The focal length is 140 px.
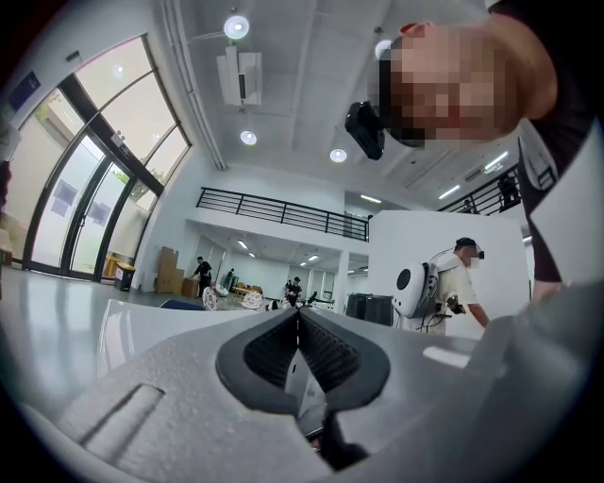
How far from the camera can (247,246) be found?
5452 mm

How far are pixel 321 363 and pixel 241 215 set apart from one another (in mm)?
4558

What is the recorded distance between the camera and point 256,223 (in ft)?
13.769

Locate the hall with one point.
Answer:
(454, 282)

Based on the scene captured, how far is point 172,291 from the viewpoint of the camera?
3239 mm

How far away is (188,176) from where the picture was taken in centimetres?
341.2

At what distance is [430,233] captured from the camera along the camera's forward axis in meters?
2.725

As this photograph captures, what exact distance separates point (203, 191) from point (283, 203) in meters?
2.786

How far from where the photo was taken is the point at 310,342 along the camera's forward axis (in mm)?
89

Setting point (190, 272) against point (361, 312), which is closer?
point (361, 312)

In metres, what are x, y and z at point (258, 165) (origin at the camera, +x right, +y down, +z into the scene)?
(-1.502, -2.696, 4.705)

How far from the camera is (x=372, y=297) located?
9.789 feet

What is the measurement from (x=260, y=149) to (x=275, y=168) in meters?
1.134

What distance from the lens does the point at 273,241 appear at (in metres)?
4.498

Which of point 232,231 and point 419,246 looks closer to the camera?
point 419,246

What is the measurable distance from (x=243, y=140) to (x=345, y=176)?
384.6 cm

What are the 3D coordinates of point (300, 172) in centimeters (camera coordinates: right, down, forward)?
(3.1, -245.5, 485.9)

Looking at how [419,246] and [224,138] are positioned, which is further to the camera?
[224,138]
